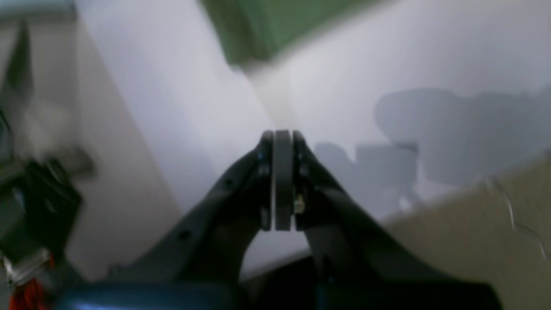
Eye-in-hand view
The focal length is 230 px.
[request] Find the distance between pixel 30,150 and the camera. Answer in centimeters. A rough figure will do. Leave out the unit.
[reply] 53
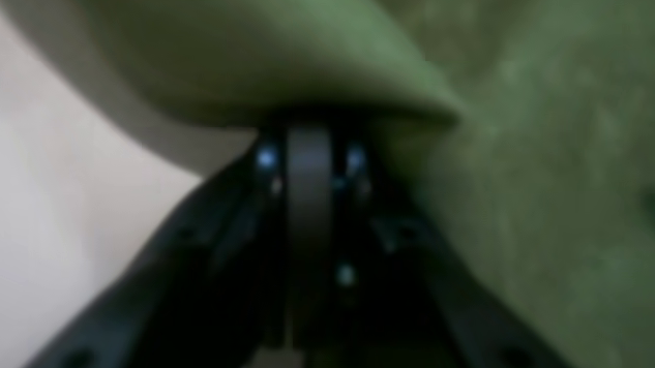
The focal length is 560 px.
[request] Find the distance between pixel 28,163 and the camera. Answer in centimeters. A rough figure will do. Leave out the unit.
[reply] 10
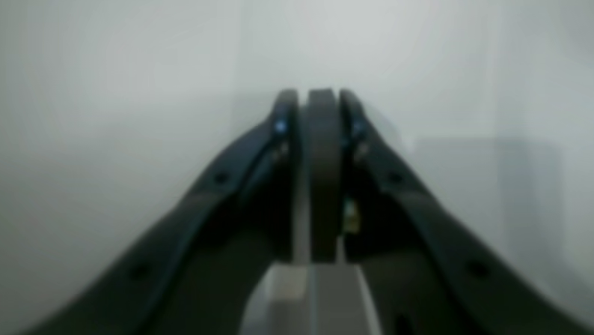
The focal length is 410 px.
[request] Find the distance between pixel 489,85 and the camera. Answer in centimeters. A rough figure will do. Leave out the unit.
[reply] 12
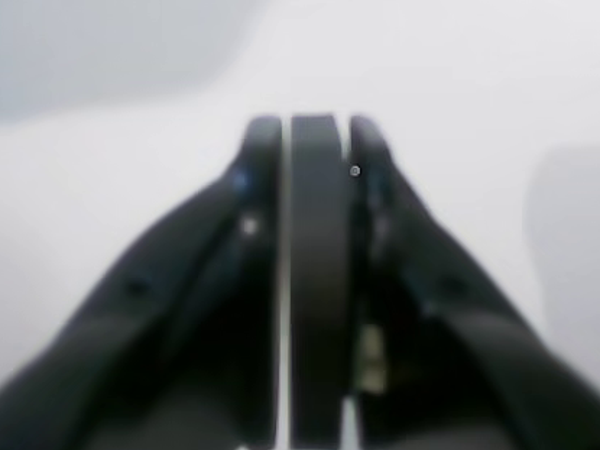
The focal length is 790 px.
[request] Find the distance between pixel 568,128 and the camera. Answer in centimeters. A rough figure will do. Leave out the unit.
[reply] 19
